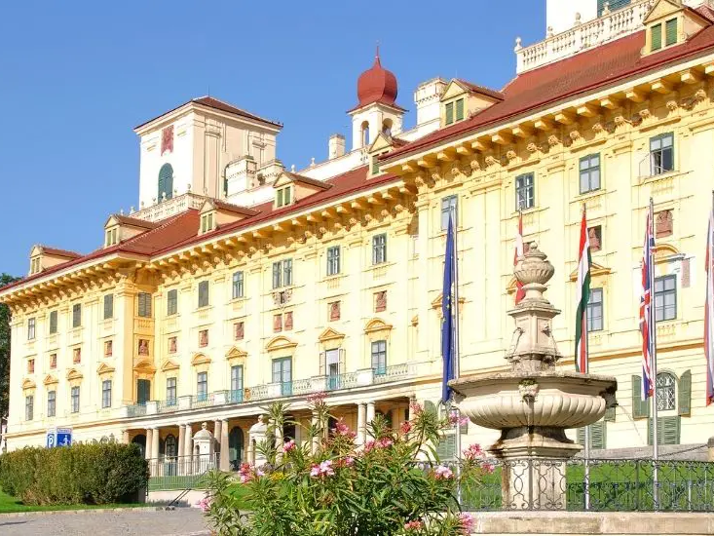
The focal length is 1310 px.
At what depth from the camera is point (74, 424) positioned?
223ft

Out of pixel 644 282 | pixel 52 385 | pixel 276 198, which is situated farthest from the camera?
pixel 52 385

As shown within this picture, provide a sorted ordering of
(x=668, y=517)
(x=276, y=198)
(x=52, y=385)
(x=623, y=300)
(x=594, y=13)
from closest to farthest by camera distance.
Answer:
(x=668, y=517)
(x=623, y=300)
(x=594, y=13)
(x=276, y=198)
(x=52, y=385)

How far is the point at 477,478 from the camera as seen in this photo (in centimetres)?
1412

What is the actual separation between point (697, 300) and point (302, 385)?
20.8 m

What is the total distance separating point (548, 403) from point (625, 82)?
23.2 meters

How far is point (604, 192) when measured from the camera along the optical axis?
40537 millimetres

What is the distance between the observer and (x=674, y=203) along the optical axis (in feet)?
126

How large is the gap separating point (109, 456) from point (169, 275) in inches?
1030

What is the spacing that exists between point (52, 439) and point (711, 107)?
23.3 metres

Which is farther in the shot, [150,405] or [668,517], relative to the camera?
[150,405]

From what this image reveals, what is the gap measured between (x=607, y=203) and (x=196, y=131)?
128 ft

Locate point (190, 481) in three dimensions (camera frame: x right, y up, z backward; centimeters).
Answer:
(-555, -713, -4374)

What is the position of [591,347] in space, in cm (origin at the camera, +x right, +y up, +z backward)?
(724, -245, -4041)

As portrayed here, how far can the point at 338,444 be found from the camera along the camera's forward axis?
13.1m

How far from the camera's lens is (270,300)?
5776 cm

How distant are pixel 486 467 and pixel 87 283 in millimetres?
54931

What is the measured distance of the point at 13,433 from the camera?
7363cm

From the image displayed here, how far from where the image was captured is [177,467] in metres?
45.8

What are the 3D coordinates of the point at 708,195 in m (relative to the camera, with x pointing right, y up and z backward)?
(10.09, 2.08, -37.59)

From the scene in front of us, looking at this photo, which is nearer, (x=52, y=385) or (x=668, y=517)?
(x=668, y=517)

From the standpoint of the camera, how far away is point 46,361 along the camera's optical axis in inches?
2822

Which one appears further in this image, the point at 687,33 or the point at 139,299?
the point at 139,299
